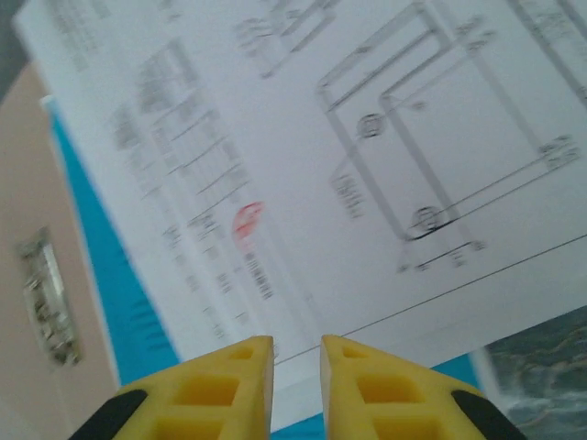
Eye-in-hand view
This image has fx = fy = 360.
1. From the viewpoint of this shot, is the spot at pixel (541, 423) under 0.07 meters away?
no
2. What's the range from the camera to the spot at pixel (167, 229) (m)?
approximately 0.20 meters
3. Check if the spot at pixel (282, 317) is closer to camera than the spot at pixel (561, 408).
no
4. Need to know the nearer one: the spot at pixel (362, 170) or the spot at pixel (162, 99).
the spot at pixel (362, 170)
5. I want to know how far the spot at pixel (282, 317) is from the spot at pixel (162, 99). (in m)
approximately 0.13 meters
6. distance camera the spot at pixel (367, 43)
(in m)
approximately 0.13 meters
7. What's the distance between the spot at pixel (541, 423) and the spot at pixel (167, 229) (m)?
approximately 0.18 meters
